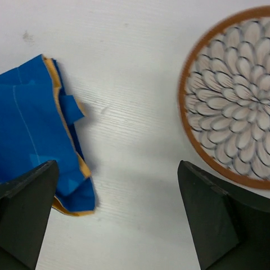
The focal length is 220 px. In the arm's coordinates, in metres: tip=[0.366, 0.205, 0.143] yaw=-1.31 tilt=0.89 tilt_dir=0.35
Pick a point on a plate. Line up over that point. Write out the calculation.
Plate: pixel (248, 95)
Going straight down, the gripper lands at: (130, 152)
Error right in the picture ≈ 0.146 m
Error up in the picture ≈ 0.070 m
Picture right, in the arm's axes = (cos(yaw), sin(yaw)) = (cos(-1.31), sin(-1.31)) = (0.258, -0.966)
Picture up, in the arm's axes = (-sin(yaw), cos(yaw)) = (0.966, 0.258)
Move = error right × picture right + error up × picture up = 0.146 × (0.258, -0.966) + 0.070 × (0.966, 0.258) = (0.105, -0.123) m
Target = tip + move = (0.366, 0.205) + (0.105, -0.123) = (0.471, 0.082) m
Distance to move = √(0.105² + (-0.123)²) = 0.162 m
Lined up before the move (within 0.02 m)? 0.162 ≥ 0.02, so no
